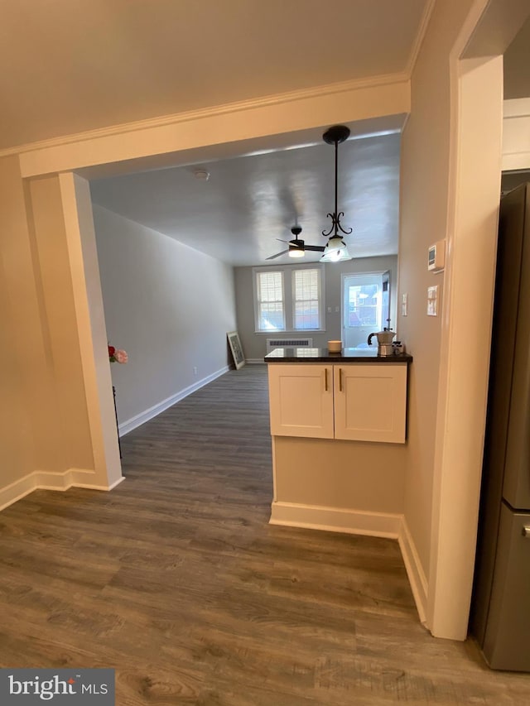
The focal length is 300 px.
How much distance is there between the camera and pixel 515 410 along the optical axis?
39.9 inches

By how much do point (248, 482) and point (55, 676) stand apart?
149cm

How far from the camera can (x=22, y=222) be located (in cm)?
223

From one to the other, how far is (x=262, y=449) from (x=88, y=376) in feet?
5.69

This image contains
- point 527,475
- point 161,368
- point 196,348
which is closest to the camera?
point 527,475

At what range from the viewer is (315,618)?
136 cm

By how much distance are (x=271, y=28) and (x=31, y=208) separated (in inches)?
80.4

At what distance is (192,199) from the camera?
129 inches

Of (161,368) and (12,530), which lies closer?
(12,530)

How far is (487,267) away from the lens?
3.37ft

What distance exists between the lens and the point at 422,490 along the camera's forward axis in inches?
56.9

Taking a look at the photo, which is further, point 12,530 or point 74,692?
point 12,530

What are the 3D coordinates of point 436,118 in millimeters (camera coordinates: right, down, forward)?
(695, -952, 1219)

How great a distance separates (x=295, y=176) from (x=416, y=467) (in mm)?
2578

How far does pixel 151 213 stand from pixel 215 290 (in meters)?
3.06

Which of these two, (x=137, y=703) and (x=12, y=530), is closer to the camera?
(x=137, y=703)

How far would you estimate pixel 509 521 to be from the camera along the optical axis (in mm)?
1055

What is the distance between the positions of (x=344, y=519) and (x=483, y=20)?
7.49 ft

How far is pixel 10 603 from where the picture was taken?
150 centimetres

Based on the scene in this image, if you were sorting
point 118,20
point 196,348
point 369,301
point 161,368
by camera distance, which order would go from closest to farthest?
point 118,20, point 161,368, point 196,348, point 369,301

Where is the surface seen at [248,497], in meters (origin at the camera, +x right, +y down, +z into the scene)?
(-0.12, 1.10, 2.30)

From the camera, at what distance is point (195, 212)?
3.69 metres

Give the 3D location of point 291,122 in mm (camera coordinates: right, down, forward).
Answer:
(151, -1333, 1731)
